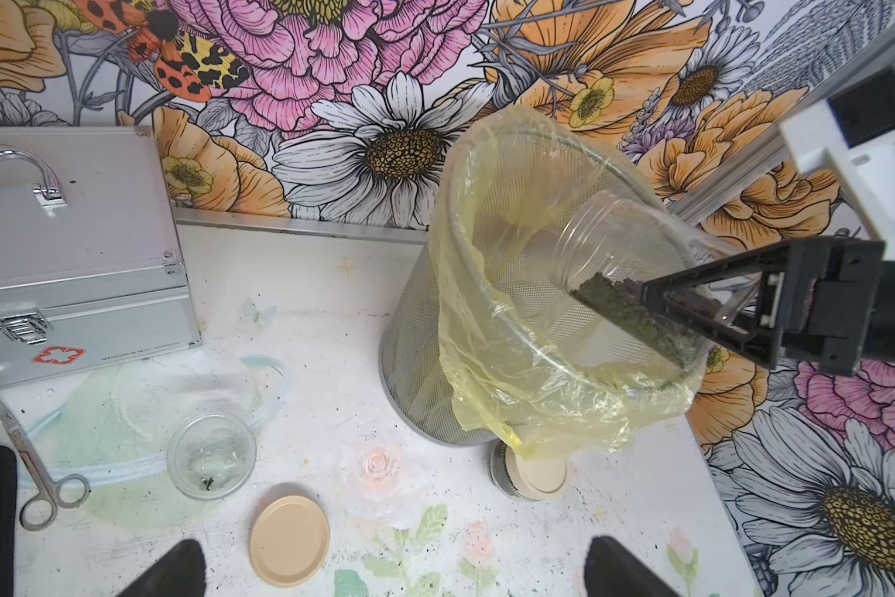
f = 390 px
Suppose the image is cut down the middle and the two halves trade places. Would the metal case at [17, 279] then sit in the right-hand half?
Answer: yes
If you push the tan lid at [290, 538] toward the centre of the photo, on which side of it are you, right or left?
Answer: left
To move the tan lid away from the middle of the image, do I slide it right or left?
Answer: left
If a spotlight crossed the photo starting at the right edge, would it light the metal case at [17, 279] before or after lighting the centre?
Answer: after
